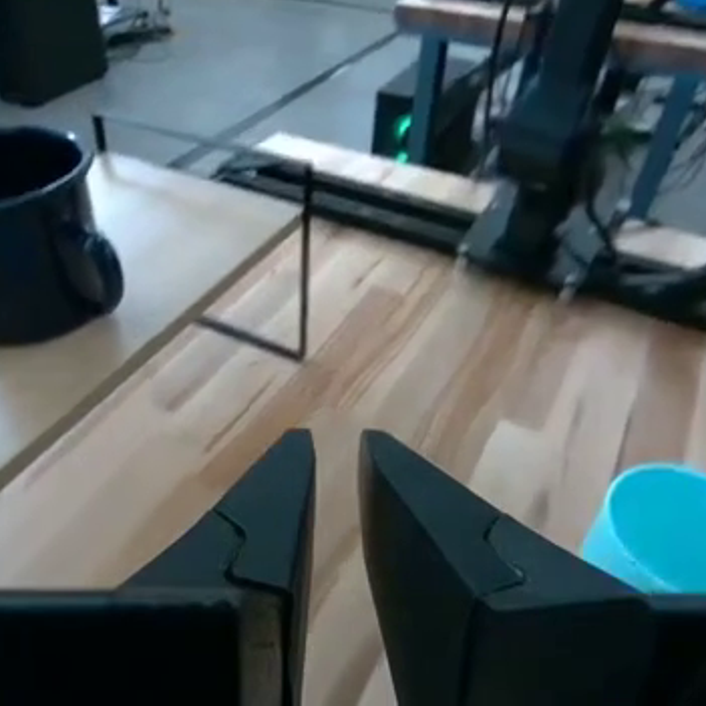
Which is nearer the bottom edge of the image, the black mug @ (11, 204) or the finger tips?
the finger tips
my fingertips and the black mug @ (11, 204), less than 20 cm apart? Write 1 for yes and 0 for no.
0
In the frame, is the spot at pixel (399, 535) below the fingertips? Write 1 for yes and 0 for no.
1
